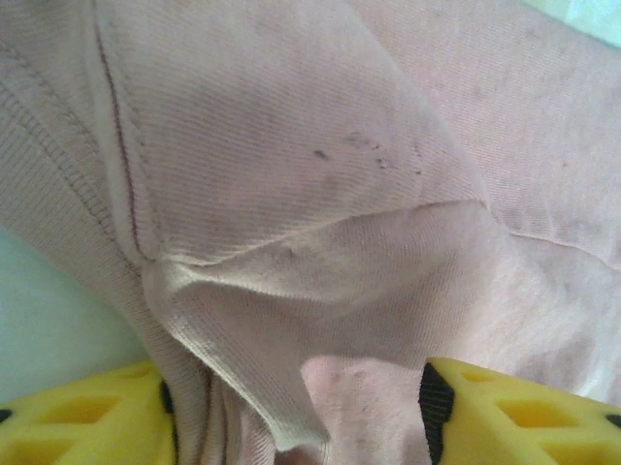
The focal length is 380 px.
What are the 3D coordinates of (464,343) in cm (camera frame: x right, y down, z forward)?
(5.2, 3.5, 12.2)

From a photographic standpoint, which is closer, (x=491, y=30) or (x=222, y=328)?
(x=222, y=328)

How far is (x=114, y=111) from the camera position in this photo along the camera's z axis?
0.068 metres

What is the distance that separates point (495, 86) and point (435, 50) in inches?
1.02

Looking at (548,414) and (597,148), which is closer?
(548,414)

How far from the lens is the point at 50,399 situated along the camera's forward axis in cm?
6.9

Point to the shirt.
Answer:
(291, 174)

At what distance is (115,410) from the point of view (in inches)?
2.60

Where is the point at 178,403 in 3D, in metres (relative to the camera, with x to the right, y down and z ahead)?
(-0.025, 0.033, 0.076)

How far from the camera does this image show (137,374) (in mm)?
79

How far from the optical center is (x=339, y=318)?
0.097 m

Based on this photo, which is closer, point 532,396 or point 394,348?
point 532,396

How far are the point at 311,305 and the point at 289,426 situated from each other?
2.6 centimetres

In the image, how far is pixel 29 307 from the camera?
0.079 meters

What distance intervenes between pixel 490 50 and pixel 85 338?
0.136 metres

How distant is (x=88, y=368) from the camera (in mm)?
86

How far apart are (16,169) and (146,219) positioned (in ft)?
0.091

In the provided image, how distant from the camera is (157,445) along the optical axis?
7.4 centimetres
